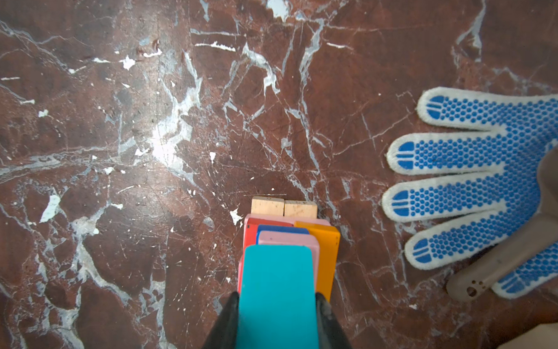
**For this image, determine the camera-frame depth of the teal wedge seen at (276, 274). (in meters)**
0.088 meters.

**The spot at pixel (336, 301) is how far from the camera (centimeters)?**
18.0 centimeters.

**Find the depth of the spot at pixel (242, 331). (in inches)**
3.1 inches.

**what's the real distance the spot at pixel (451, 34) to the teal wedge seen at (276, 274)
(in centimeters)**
20.5 centimeters.

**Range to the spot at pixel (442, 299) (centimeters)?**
17.9 centimeters.

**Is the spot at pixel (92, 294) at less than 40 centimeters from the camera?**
Yes.

